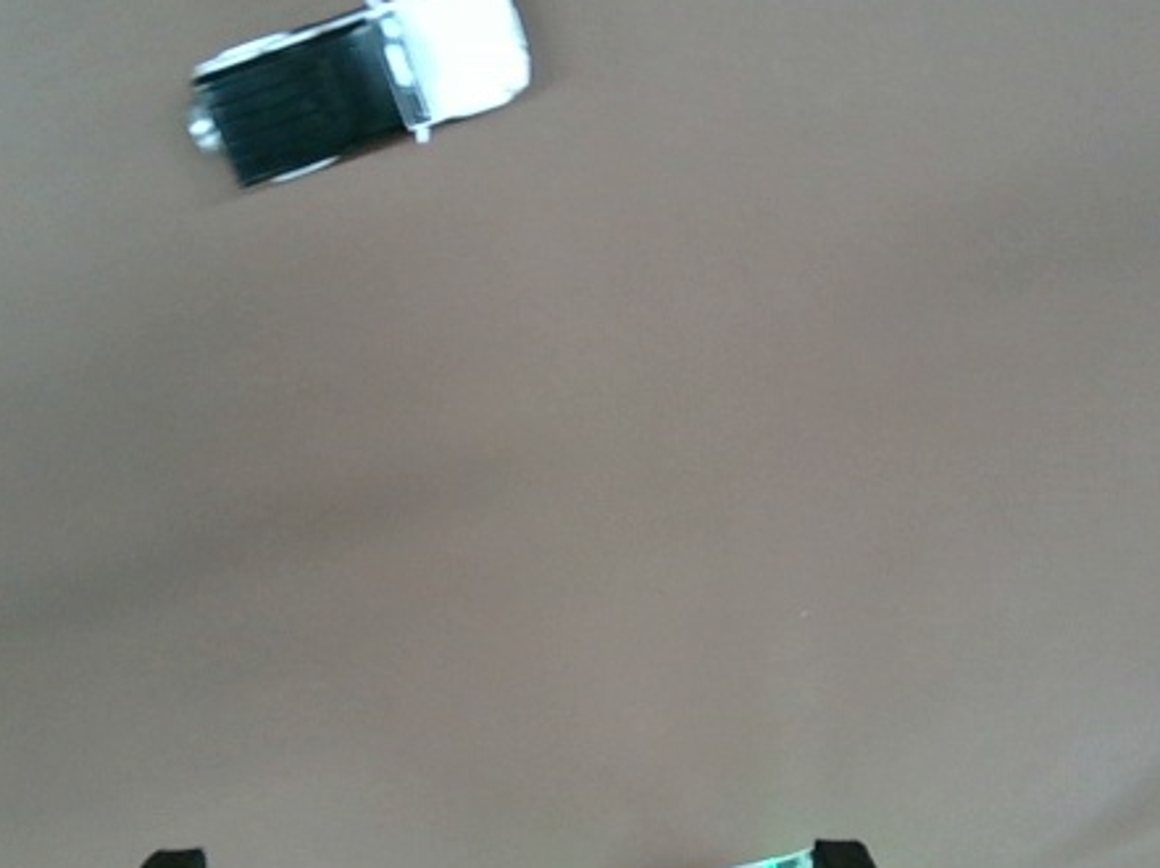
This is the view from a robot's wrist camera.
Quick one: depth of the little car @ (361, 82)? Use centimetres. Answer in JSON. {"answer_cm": 40.5}
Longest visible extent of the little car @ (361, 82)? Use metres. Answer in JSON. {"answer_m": 0.140}
